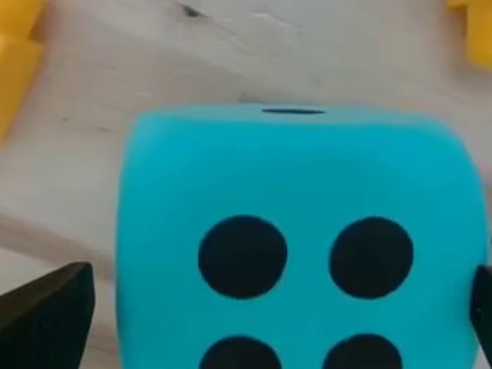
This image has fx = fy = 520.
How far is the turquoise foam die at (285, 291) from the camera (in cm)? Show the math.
Actual size ≈ 7.2 cm
Endpoints: (117, 286), (469, 298)
Apparent size = √((469 − 117)² + (298 − 286)²) = 352 px
Depth = focal length × actual size ÷ apparent size = 520 × 7.2 ÷ 352 = 10.6 cm
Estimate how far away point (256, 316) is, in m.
0.10
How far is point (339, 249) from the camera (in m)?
0.10
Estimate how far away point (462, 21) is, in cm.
16.6
